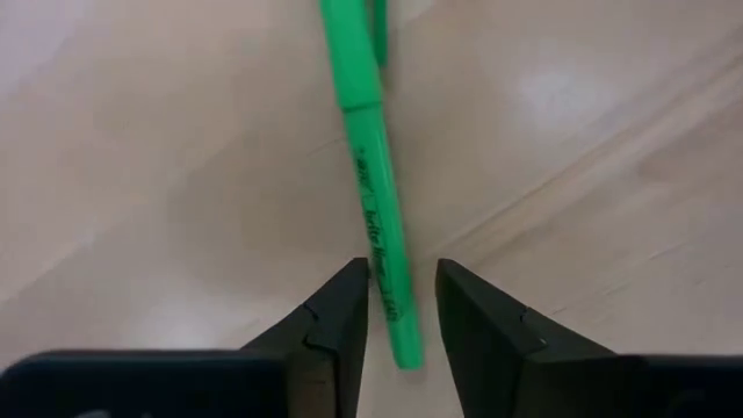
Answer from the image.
Input: Would the gripper have to move left or right to meet the bright green pen at x=372, y=174? Tell me briefly.
Output: Easy: left.
